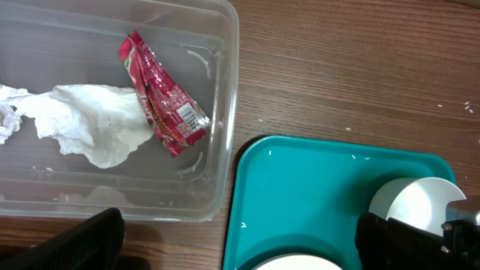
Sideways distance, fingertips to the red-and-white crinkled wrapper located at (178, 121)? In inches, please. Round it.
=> Looks like 3 inches to the left.
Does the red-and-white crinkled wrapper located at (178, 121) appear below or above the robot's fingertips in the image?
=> In the image, the red-and-white crinkled wrapper located at (178, 121) is above the robot's fingertips.
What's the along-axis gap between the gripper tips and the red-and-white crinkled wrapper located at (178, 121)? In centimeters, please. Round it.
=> I'd say 19 centimeters.
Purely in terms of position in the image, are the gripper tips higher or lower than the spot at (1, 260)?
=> The gripper tips are higher in the image.
